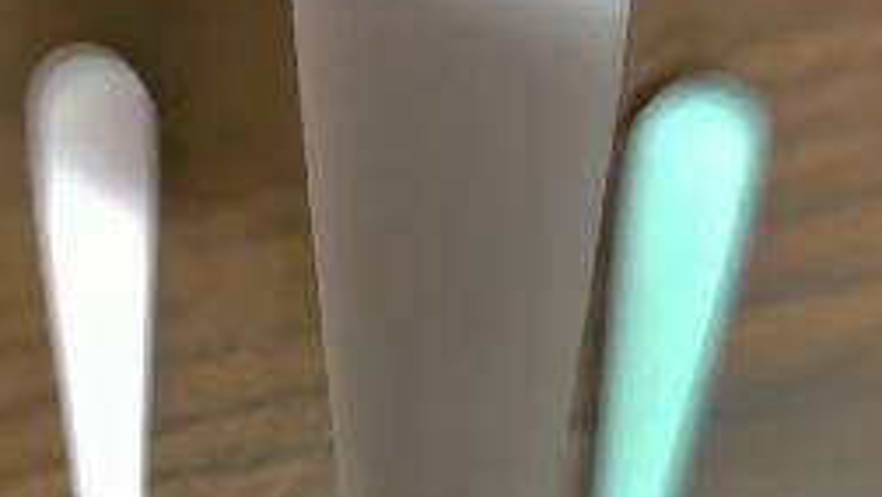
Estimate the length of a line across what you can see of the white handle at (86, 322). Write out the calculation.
Physical span ≈ 2.0 cm
Endpoints: (52, 325), (150, 319)
Span in the image = √((150 - 52)² + (325 - 319)²) = 98 px
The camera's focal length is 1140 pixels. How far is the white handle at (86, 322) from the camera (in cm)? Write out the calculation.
Distance = focal length × physical span / span in the image = 1140 × 2.0 / 98 = 23.3 cm
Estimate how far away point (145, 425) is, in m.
0.226
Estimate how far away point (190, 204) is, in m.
0.220
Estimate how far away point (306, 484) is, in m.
0.226
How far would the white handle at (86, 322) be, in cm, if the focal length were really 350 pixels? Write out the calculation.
Distance = focal length × physical span / span in the image = 350 × 2.0 / 98 = 7.1 cm
